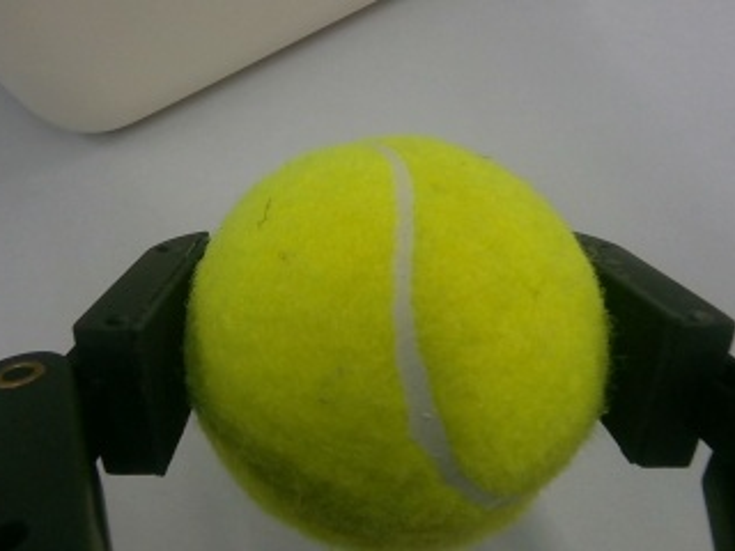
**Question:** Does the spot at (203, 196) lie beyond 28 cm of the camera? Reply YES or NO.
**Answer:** NO

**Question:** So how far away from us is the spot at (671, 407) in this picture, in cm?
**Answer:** 7.7

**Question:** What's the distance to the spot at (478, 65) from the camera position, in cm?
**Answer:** 20.3

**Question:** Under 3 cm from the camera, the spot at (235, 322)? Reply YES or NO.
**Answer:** NO

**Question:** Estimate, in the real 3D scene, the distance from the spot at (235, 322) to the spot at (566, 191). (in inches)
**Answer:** 5.7

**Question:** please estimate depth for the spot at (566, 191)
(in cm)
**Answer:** 17.9

